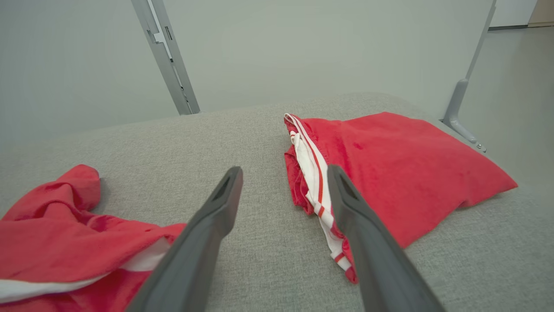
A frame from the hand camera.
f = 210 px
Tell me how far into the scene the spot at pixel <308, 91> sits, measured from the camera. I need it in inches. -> 29 in
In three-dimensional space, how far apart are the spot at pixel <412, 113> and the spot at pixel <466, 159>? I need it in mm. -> 167 mm
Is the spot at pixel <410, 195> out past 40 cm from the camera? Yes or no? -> No
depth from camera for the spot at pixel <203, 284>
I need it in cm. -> 6 cm
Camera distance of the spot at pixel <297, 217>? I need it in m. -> 0.20 m
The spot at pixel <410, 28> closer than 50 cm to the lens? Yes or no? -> No
